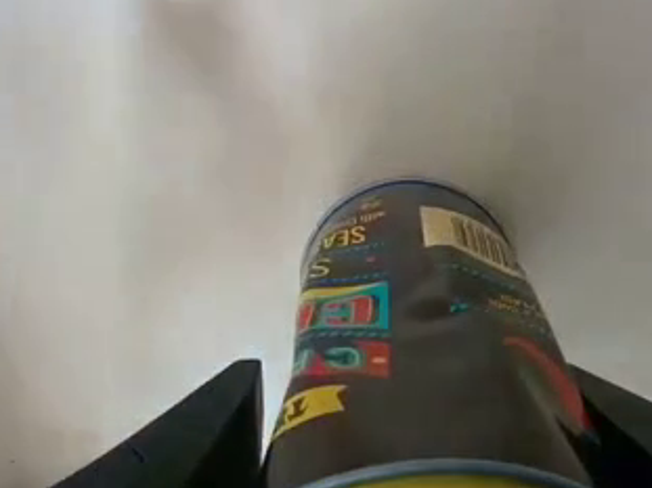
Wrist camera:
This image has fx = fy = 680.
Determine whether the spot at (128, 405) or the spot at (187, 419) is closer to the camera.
The nearer one is the spot at (187, 419).

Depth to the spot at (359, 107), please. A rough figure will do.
About 7 inches from the camera.

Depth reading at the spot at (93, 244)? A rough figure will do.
About 8 inches from the camera.

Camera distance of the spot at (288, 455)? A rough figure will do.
Roughly 3 inches from the viewpoint.

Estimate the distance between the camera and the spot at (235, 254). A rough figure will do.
It's 7 inches away.

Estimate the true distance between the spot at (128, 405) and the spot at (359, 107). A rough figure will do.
5 inches

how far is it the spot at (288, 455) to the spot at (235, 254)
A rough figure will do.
They're about 5 inches apart.

